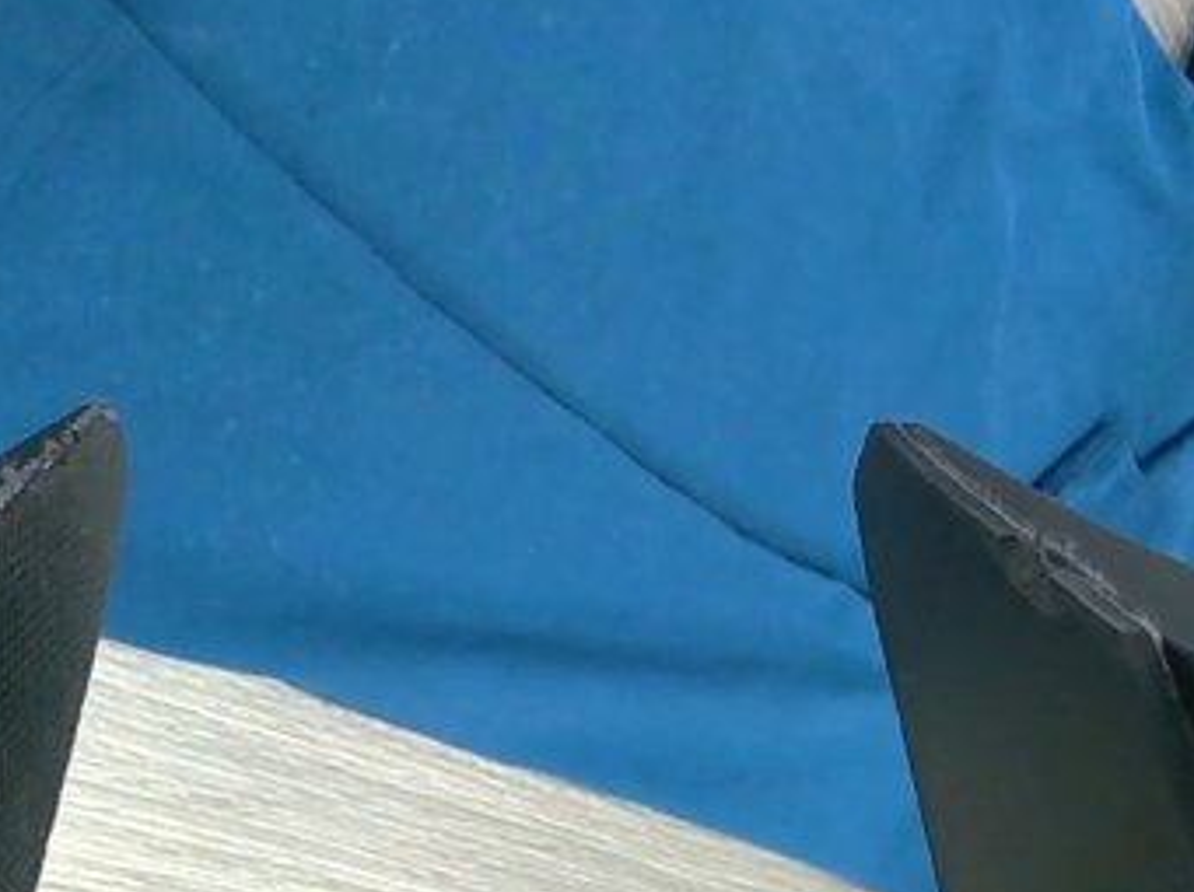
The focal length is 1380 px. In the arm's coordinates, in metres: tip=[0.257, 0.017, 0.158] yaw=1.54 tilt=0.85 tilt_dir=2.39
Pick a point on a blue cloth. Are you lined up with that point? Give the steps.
Blue cloth: pixel (523, 54)
Spot straight below the gripper: (44, 181)
Gap right in the picture ≈ 0.113 m
Gap up in the picture ≈ 0.014 m
Picture right, in the arm's axes = (cos(yaw), sin(yaw)) = (cos(1.54), sin(1.54)) = (0.031, 1.000)
Picture up, in the arm's axes = (-sin(yaw), cos(yaw)) = (-1.000, 0.031)
Move = gap right × picture right + gap up × picture up = 0.113 × (0.031, 1.000) + 0.014 × (-1.000, 0.031) = (-0.010, 0.113) m
Target = tip + move = (0.257, 0.017) + (-0.010, 0.113) = (0.247, 0.130) m
Distance to move = √((-0.010)² + 0.113²) = 0.113 m
Lined up (within 0.02 m)? 0.113 ≥ 0.02, so no
